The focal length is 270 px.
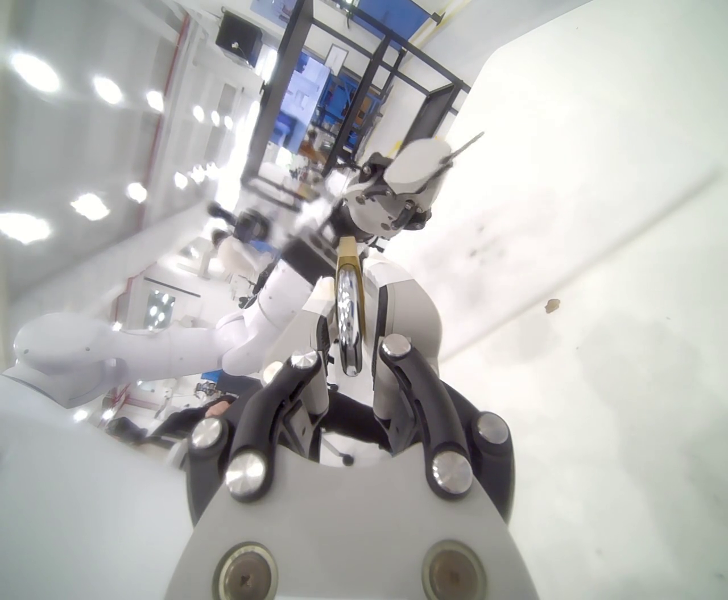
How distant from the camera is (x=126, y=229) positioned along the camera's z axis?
4.038m

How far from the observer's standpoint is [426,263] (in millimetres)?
450

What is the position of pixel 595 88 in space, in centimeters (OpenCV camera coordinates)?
(24.3, -20.9, 25.8)

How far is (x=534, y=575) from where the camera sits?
16.9cm

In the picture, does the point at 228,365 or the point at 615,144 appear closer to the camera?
the point at 615,144

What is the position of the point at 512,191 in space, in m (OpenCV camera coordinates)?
(0.184, -0.119, 0.322)

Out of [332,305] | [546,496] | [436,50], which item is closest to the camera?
[332,305]

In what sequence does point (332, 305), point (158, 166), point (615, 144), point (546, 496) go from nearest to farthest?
point (332, 305), point (546, 496), point (615, 144), point (158, 166)

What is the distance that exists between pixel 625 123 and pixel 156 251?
539.0 cm

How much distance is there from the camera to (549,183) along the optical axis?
0.907 ft

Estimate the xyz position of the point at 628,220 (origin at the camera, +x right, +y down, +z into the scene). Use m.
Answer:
(0.206, -0.054, 0.197)

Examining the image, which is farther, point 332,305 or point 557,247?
point 557,247

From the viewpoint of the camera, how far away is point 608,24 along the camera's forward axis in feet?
0.859

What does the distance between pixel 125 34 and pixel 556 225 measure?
4.999 meters

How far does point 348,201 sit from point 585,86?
0.285 meters

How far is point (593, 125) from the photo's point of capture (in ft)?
0.815

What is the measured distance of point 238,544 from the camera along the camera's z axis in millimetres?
48

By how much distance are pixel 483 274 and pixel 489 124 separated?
26.3 centimetres

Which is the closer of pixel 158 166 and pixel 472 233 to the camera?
pixel 472 233

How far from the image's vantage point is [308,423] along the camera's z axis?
0.282 feet

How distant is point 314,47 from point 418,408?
522.9 centimetres

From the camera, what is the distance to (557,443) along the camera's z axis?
0.192 meters

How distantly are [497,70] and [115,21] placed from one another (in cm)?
464.0
